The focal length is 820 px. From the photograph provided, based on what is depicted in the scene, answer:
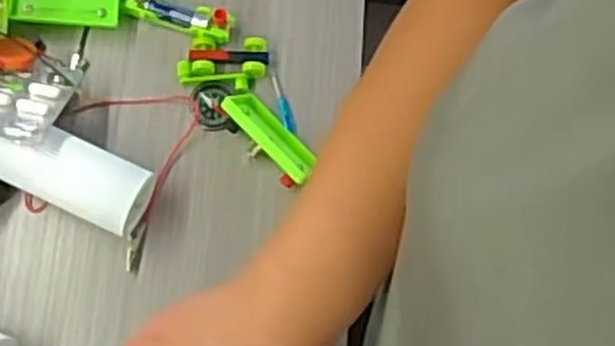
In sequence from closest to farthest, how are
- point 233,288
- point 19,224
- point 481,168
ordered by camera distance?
point 481,168, point 233,288, point 19,224

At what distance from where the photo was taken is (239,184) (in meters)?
0.545

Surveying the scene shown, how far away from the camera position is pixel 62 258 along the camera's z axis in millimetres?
518

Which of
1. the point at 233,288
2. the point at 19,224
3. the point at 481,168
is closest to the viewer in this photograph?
the point at 481,168

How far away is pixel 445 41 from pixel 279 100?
0.200 metres

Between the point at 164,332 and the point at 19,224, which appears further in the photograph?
the point at 19,224

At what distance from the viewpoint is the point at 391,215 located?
1.260 feet

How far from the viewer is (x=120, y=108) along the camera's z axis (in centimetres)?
55.3

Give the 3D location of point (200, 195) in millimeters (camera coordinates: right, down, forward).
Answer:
(-72, 15, 540)

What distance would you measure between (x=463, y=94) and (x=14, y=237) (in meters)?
0.359

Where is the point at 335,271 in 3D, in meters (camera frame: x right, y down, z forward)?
(0.013, 0.047, 0.390)

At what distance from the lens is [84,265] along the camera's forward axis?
1.699 feet

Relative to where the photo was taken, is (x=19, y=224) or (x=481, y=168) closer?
(x=481, y=168)

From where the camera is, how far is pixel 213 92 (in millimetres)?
557

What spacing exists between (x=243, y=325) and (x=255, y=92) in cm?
20.6

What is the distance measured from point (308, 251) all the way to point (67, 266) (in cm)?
20.1

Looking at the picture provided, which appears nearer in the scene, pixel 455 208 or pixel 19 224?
pixel 455 208

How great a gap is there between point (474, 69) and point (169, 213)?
0.306 metres

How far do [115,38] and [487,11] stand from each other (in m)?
0.293

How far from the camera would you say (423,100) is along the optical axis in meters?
0.380

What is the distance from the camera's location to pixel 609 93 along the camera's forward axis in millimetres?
221

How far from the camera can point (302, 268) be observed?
0.392m

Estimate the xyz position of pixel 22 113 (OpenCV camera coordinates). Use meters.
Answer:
(-0.175, -0.036, 0.493)
